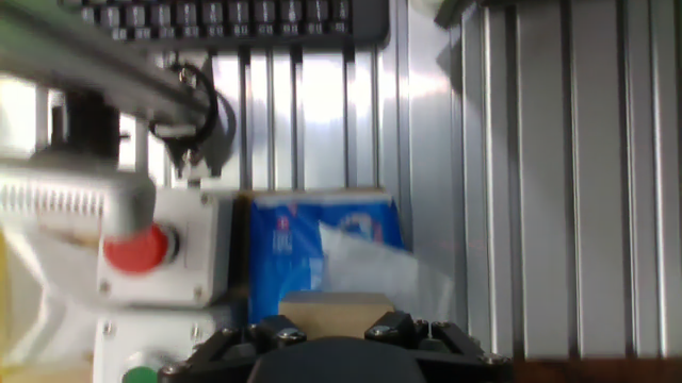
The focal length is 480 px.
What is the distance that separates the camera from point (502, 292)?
36.3 cm

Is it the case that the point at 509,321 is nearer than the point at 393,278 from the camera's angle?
No

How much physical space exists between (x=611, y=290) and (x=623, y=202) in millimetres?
66

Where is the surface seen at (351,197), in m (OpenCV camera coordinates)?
(0.005, 0.007, 0.340)

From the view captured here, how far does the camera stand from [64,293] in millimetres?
330

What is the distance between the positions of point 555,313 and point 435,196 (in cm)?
12.4

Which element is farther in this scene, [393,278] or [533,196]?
[533,196]

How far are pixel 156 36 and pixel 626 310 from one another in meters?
0.407

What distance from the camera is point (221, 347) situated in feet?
0.461

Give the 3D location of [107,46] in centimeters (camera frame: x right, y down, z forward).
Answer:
(-11.2, -6.7, 22.9)

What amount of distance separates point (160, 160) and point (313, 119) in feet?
0.410

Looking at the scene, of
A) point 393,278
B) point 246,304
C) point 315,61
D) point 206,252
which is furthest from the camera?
point 315,61

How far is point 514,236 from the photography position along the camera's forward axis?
36.4cm

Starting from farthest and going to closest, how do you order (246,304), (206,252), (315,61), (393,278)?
(315,61)
(246,304)
(393,278)
(206,252)

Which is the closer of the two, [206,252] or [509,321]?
[206,252]

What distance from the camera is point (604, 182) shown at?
36.2 cm

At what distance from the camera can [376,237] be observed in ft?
1.096

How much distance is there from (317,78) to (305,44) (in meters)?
0.027

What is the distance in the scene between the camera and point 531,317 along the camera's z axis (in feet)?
1.182

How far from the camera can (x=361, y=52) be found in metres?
0.375

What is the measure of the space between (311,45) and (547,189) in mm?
210

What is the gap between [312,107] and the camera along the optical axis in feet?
1.231

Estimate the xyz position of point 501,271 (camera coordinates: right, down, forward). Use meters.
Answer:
(0.118, 0.064, 0.364)
